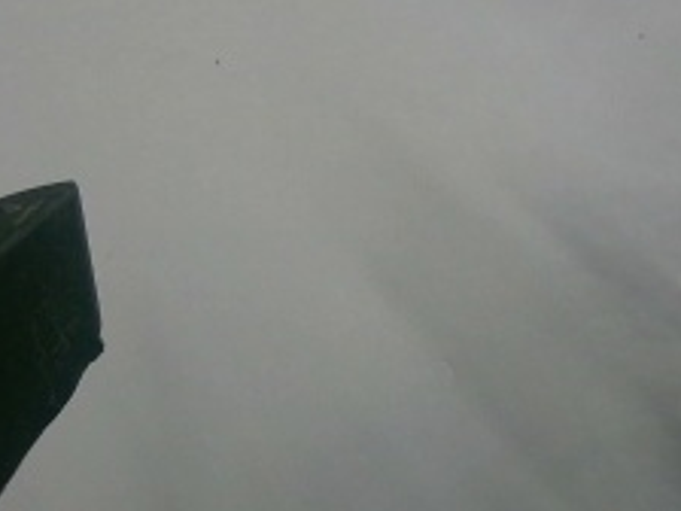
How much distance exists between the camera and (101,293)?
6.89 inches

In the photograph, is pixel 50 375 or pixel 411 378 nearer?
pixel 50 375

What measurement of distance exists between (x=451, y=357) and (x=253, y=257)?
5.5cm

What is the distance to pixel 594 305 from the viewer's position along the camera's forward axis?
0.132 m

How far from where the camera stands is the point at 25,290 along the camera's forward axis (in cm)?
7.2

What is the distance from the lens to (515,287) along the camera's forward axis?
5.46 inches

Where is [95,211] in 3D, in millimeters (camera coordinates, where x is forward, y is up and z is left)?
(185, 12, 67)

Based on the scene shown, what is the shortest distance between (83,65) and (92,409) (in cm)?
10.8

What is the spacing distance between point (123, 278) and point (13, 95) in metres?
0.084

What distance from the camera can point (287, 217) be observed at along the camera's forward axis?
0.163 meters

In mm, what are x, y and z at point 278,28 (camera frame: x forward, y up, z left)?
(185, 64, 17)

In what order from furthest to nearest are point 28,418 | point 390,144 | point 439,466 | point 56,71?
1. point 56,71
2. point 390,144
3. point 439,466
4. point 28,418

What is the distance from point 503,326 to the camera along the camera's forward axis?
0.449ft

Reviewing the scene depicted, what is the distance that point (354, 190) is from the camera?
15.9cm

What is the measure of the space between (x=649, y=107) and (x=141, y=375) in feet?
0.435

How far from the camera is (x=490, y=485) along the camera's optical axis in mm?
128

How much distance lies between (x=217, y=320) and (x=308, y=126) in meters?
0.054

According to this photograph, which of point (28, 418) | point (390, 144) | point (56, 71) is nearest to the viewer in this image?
point (28, 418)

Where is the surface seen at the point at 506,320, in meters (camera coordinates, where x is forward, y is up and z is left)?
(0.137, -0.014, -0.035)

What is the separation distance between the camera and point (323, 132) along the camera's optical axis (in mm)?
168

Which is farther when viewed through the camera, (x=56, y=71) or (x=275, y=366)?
(x=56, y=71)

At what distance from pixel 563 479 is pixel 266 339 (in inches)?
2.75
